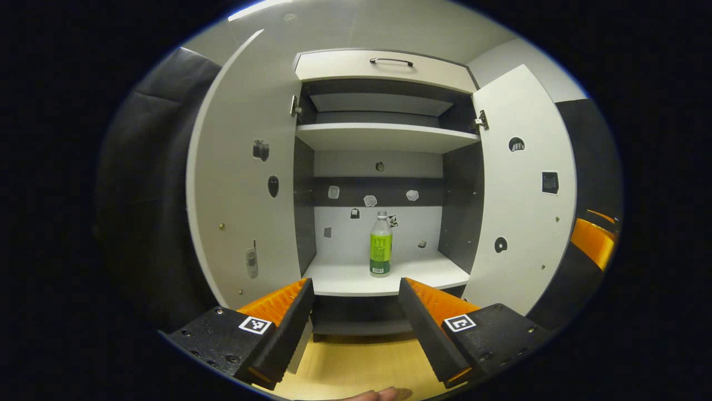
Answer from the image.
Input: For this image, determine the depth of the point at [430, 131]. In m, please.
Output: ~0.364 m
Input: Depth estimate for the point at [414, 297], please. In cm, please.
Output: ~11.0 cm
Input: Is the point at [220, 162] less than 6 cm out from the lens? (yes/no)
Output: no
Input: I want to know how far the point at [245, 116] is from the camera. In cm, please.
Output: ~16.4 cm
